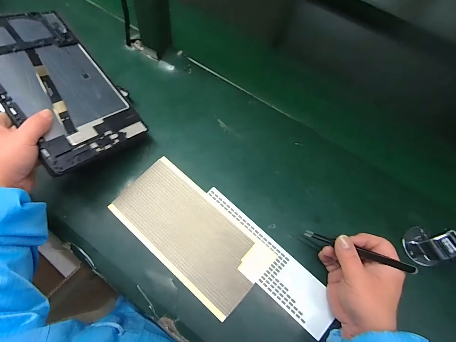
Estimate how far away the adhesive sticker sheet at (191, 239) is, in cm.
37.5
